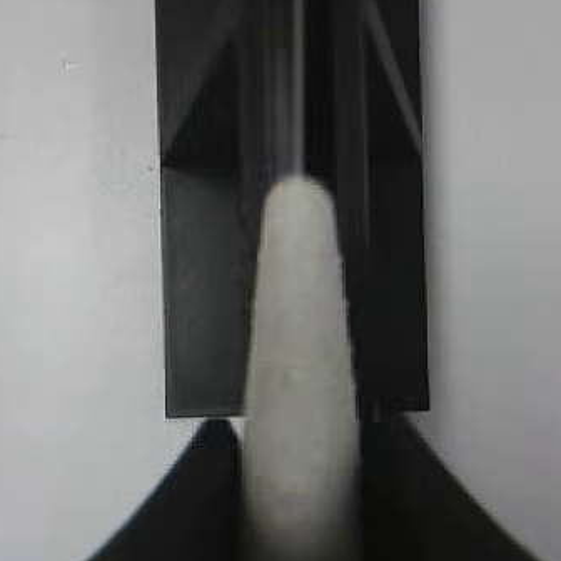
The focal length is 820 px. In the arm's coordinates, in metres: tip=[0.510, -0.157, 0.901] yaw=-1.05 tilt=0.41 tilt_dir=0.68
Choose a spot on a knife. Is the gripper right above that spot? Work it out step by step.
Knife: at (298, 361)
Spot straight below the gripper: (305, 482)
Gap right in the image ~ -0.001 m
Gap up in the image ~ 0.019 m
Image right, in the arm's axes = (cos(yaw), sin(yaw)) = (cos(-1.05), sin(-1.05)) = (0.498, -0.867)
Image up, in the arm's axes = (-sin(yaw), cos(yaw)) = (0.867, 0.498)
Move = gap right * image right + gap up * image up = -0.001 * (0.498, -0.867) + 0.019 * (0.867, 0.498) = (0.016, 0.010) m
New position = tip + move = (0.510, -0.157) + (0.016, 0.010) = (0.526, -0.147) m
Length of the move = sqrt(0.016**2 + 0.010**2) = 0.019 m
Lined up (within 0.02 m)? 0.019 < 0.02, so yes
